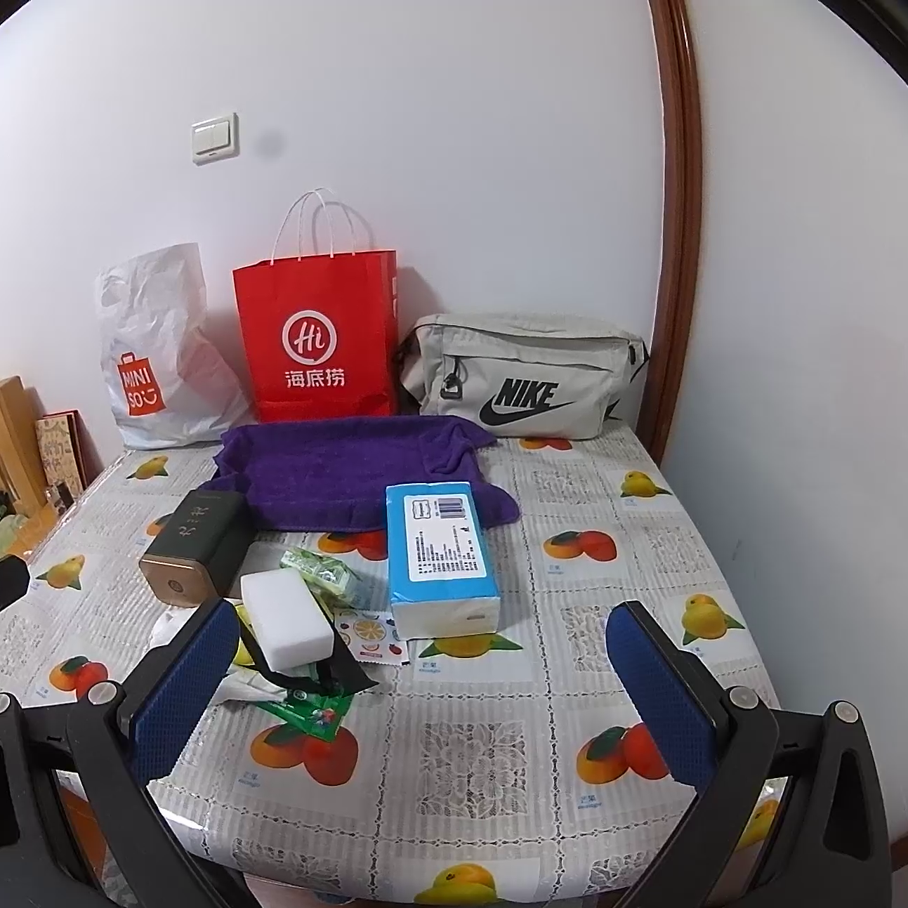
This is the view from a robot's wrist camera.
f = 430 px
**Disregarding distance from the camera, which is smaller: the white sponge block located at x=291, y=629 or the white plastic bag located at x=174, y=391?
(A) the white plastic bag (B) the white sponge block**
B

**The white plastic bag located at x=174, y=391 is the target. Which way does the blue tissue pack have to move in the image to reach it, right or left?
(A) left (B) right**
A

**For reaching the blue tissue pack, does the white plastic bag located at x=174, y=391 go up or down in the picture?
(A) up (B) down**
B

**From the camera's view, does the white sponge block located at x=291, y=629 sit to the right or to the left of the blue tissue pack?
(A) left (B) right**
A

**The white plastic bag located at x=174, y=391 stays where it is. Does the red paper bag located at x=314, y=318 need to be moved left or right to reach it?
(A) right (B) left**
B

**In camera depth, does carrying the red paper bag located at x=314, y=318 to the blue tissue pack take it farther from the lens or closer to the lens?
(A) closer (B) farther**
A

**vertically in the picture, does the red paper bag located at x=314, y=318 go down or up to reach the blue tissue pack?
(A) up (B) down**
B

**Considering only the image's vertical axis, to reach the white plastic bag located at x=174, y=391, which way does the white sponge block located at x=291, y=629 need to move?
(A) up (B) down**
A

